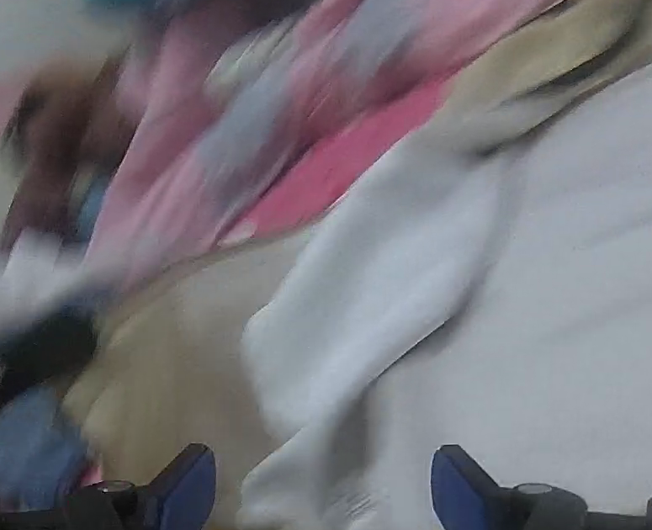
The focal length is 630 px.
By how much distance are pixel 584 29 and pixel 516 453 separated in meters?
0.322

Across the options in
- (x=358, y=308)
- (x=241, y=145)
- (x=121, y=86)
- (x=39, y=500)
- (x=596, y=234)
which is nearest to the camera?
(x=596, y=234)

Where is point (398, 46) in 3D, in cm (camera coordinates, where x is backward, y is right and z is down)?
(-59.9, 7.1, -21.8)

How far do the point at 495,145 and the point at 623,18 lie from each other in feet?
0.395

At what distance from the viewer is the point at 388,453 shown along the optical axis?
23.9 centimetres

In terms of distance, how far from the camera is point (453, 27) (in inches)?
21.33

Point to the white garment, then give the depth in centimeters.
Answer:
[394, 333], 28.3 centimeters

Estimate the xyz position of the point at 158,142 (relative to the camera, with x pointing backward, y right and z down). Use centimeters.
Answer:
(-97.2, -26.6, -19.9)

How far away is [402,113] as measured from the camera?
0.611 meters

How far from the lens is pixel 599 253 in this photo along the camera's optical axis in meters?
0.237

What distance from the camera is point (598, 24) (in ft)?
1.225

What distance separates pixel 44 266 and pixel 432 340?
0.582 m

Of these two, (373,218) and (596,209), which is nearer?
(596,209)

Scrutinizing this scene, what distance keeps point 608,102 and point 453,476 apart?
0.924 ft

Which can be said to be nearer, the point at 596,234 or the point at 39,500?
the point at 596,234

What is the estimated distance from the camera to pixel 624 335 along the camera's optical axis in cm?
19.5

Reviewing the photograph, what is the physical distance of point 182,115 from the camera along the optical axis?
95.5cm

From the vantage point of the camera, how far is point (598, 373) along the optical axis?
192 millimetres
